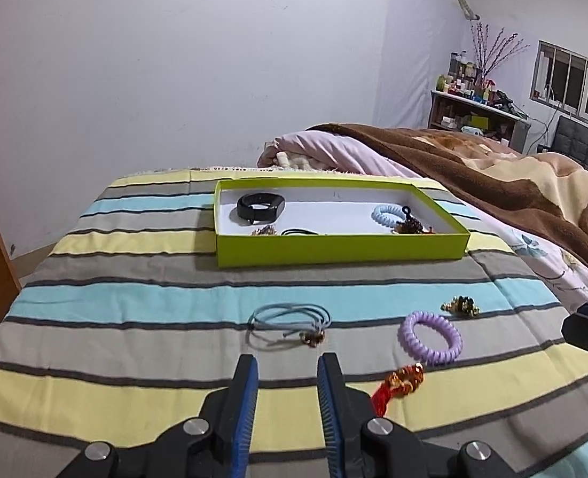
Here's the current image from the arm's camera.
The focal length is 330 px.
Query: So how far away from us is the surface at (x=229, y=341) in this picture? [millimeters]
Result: Depth: 222 millimeters.
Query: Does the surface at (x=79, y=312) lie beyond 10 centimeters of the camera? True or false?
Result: True.
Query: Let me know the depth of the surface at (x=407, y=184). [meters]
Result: Estimated at 0.461 meters.
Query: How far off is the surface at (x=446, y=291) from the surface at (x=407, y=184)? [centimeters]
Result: About 21.2 centimeters.
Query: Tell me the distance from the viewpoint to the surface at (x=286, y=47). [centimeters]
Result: Roughly 137.5 centimeters from the viewpoint.
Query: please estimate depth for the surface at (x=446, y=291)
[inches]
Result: 11.6 inches from the camera.
